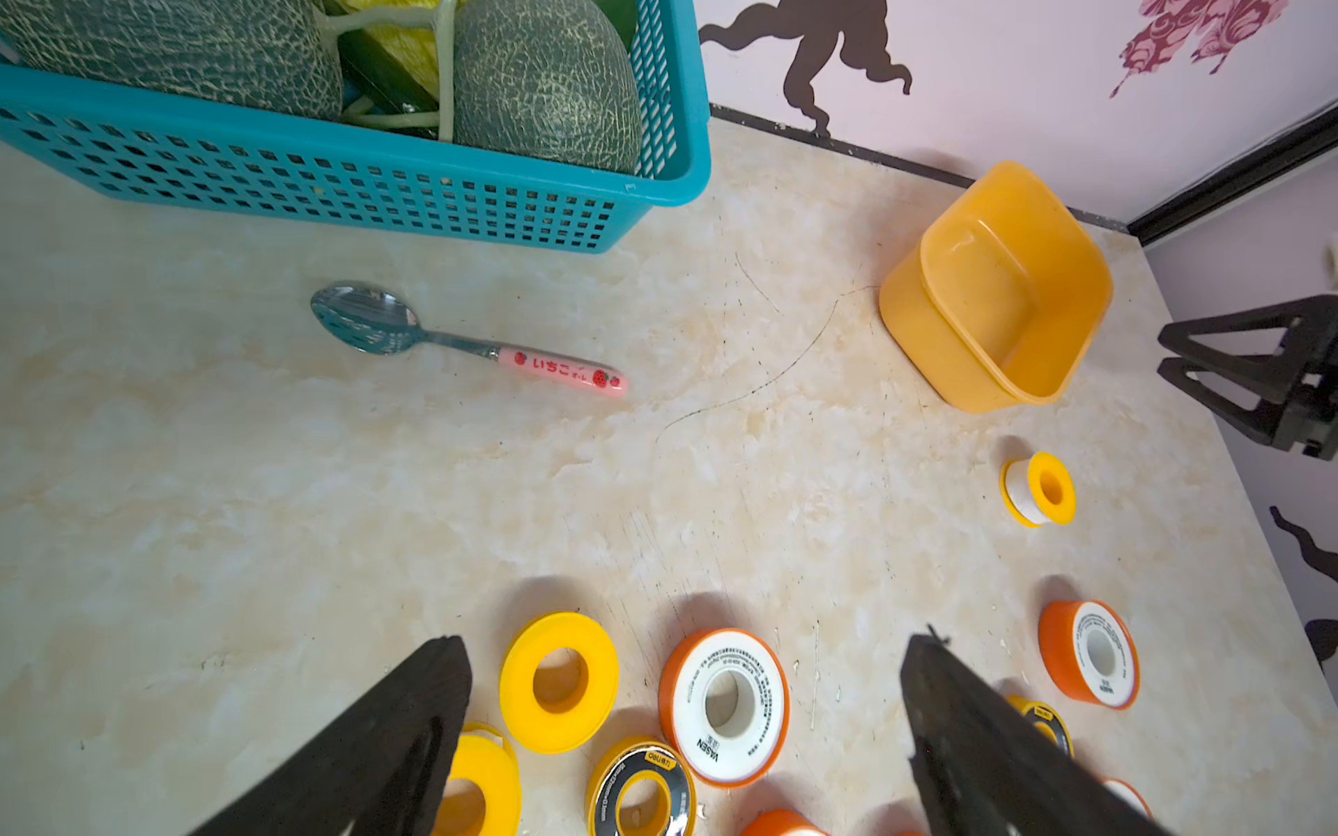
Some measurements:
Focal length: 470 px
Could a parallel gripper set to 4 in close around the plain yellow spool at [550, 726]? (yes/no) yes
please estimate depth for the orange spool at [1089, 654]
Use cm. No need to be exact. 36
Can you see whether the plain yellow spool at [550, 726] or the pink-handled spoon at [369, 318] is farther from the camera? pink-handled spoon
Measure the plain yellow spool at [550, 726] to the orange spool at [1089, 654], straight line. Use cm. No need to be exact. 40
